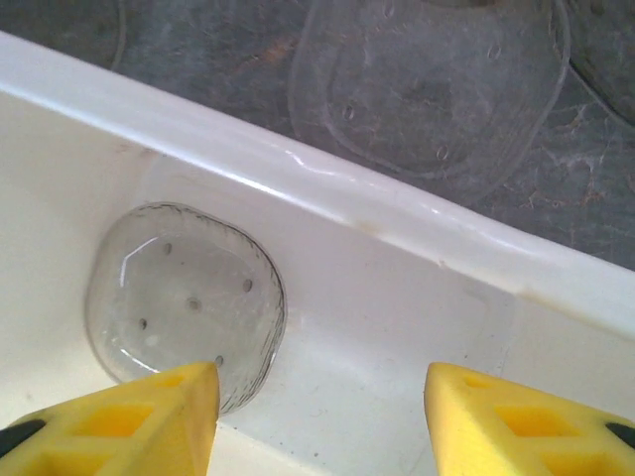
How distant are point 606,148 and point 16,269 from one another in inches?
13.93

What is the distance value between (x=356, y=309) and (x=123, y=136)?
203 mm

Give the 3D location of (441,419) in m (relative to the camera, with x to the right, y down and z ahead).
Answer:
(0.026, 0.040, 0.083)

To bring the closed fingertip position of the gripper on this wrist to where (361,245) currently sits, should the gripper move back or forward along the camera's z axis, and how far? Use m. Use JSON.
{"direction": "forward", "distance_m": 0.169}

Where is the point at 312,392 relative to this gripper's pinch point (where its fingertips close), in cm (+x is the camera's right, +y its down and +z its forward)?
(-0.7, 7.9, 18.6)

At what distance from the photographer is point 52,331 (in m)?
0.256

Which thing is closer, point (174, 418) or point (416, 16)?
point (174, 418)

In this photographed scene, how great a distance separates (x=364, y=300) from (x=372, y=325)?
1.8cm

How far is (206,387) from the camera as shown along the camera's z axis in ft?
0.276

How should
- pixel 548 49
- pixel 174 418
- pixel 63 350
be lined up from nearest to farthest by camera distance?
pixel 174 418
pixel 548 49
pixel 63 350

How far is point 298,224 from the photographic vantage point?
10.54 inches

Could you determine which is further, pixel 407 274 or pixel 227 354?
pixel 227 354

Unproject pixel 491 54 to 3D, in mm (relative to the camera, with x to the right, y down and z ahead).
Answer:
(105, -112, 237)

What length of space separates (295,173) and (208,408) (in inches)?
2.19

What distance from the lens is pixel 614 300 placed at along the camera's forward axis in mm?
77

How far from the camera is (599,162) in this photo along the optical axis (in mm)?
233

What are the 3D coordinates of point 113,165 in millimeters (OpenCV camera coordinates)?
(-140, -47, 259)

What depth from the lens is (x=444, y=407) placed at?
0.080 meters

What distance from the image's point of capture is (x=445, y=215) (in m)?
0.081

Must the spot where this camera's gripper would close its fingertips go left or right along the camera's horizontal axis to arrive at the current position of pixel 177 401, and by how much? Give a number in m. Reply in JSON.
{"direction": "left", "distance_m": 0.027}

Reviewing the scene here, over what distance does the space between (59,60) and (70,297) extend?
0.724 feet

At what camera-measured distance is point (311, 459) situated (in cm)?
28.6

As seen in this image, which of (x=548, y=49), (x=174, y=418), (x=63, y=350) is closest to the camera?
(x=174, y=418)

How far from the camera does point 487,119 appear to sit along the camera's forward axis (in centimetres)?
24.2

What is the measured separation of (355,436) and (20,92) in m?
0.275

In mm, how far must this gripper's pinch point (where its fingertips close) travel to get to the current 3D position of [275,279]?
175

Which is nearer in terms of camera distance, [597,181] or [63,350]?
[597,181]
